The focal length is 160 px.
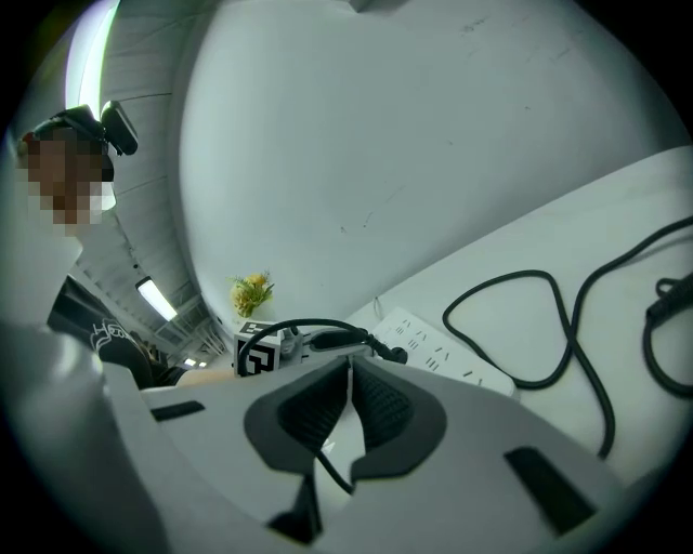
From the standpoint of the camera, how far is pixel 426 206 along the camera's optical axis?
32.4cm

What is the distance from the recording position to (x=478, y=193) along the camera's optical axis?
259 millimetres

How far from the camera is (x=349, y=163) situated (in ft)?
1.137

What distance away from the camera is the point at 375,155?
0.311m

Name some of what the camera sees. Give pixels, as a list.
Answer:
- cord (309, 324)

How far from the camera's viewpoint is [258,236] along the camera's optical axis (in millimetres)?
651

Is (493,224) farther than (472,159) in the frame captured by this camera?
Yes

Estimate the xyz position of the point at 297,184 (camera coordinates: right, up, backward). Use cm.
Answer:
(-14.8, 27.2, -43.8)

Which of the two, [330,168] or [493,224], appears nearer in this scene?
[493,224]

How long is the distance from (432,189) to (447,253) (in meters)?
0.152

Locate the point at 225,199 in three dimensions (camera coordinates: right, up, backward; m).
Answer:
(-0.575, 0.362, -0.630)

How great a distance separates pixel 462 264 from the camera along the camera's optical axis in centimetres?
26.6

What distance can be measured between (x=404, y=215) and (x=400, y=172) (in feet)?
0.321

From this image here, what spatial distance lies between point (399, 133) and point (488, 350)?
1.296 ft

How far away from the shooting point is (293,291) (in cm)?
74.0

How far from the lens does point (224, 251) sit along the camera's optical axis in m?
0.903

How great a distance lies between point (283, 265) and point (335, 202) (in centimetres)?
38.1
